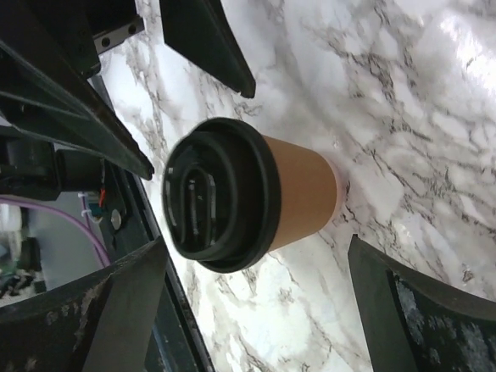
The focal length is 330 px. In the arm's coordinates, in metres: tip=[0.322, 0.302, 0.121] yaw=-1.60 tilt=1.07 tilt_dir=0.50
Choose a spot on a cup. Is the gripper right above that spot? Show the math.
Cup: at (246, 192)
Spot straight below the gripper: (366, 231)
Error right in the image ≈ -0.012 m
Error up in the image ≈ 0.026 m
Image right, in the arm's axes = (cos(yaw), sin(yaw)) = (cos(-1.60), sin(-1.60)) = (-0.029, -1.000)
Image up, in the arm's axes = (-sin(yaw), cos(yaw)) = (1.000, -0.029)
Move = error right * image right + error up * image up = -0.012 * (-0.029, -1.000) + 0.026 * (1.000, -0.029) = (0.026, 0.011) m
Goal = tip + move = (0.322, 0.302) + (0.026, 0.011) = (0.348, 0.313) m
Distance to move = sqrt(0.026^2 + 0.011^2) = 0.028 m
Lined up (within 0.02 m)? 0.028 >= 0.02, so no
